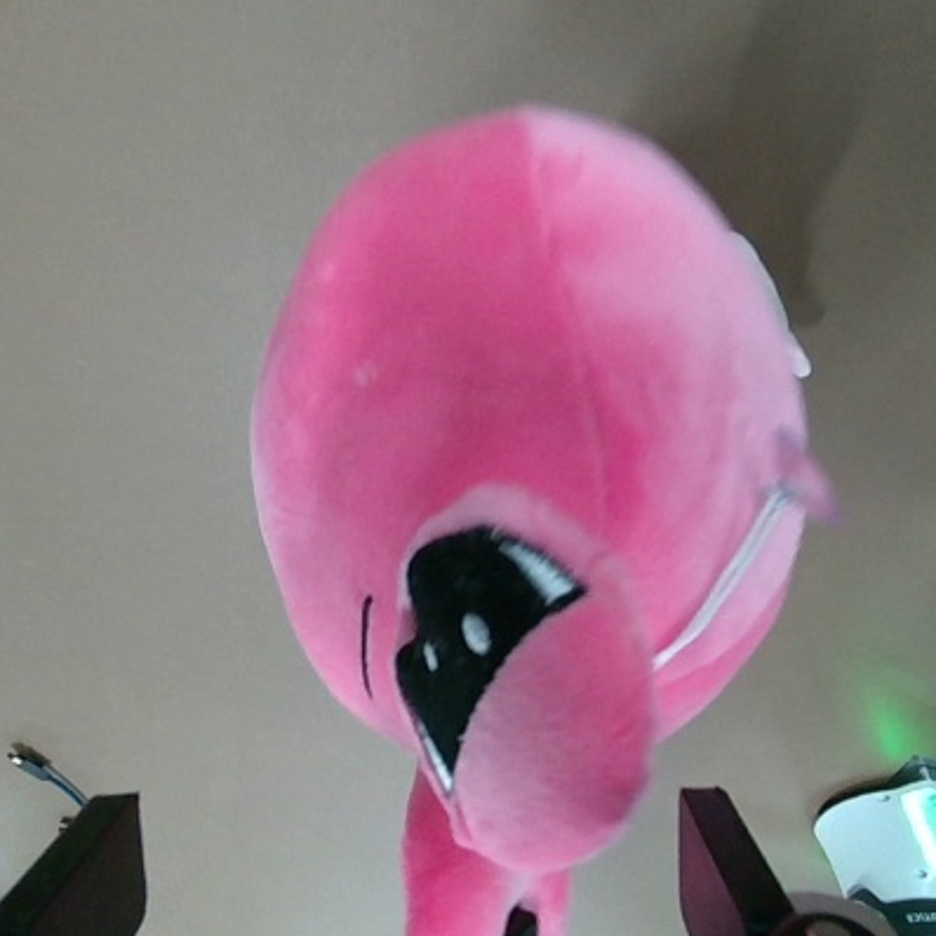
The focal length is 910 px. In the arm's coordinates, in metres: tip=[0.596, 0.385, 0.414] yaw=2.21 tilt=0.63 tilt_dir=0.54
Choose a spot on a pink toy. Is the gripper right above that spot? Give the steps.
Pink toy: pixel (530, 469)
Spot straight below the gripper: (424, 688)
Offset right in the image ≈ 0.019 m
Offset up in the image ≈ 0.021 m
Image right, in the arm's axes = (cos(yaw), sin(yaw)) = (cos(2.21), sin(2.21)) = (-0.597, 0.803)
Image up, in the arm's axes = (-sin(yaw), cos(yaw)) = (-0.803, -0.597)
Move = offset right × image right + offset up × image up = 0.019 × (-0.597, 0.803) + 0.021 × (-0.803, -0.597) = (-0.028, 0.003) m
New position = tip + move = (0.596, 0.385) + (-0.028, 0.003) = (0.568, 0.388) m
Distance to move = √((-0.028)² + 0.003²) = 0.028 m
Lined up (within 0.02 m)? 0.028 ≥ 0.02, so no
